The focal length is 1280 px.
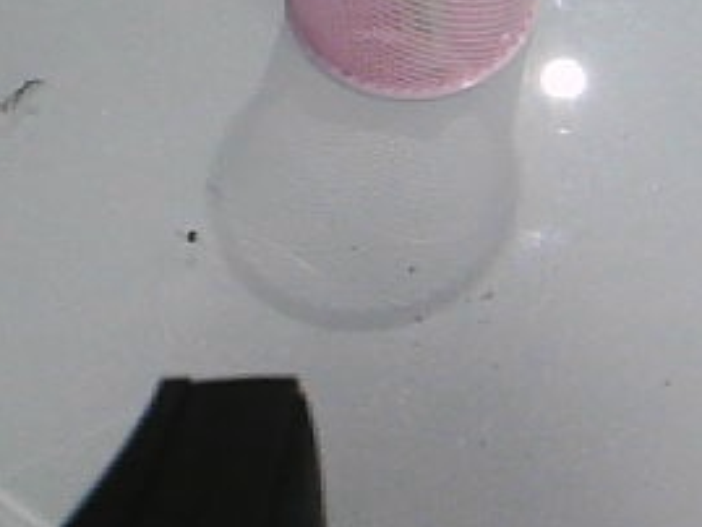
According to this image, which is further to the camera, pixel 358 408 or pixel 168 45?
pixel 168 45

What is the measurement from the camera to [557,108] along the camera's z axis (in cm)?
39.3

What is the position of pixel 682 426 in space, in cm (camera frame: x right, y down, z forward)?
(9.0, 4.4, 34.9)

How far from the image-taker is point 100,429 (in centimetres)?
36.1

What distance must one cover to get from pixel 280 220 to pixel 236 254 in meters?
0.02

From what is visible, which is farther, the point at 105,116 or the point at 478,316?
the point at 105,116

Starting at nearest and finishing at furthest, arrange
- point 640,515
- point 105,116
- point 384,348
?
point 640,515 < point 384,348 < point 105,116

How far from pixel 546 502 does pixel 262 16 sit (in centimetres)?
17.7

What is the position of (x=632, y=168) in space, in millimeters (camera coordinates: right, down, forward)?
(85, -28, 383)

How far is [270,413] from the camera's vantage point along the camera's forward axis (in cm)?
10.9

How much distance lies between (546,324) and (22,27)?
19.2 cm

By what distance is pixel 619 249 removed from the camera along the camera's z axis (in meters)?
0.37

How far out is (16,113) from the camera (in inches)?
15.91

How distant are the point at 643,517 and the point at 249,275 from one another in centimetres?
12.8

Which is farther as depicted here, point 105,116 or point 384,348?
point 105,116

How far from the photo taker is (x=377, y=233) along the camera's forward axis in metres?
0.38

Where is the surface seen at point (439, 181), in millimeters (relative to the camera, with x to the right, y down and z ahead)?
(26, -24, 385)

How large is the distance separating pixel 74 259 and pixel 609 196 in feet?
0.51

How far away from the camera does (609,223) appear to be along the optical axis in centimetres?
37.6

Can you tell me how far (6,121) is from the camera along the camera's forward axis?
1.322 ft

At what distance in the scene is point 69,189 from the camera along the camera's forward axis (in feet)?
1.29

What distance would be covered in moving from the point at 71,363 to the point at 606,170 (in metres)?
0.16

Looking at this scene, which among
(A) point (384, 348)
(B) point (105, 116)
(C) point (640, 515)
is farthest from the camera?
(B) point (105, 116)
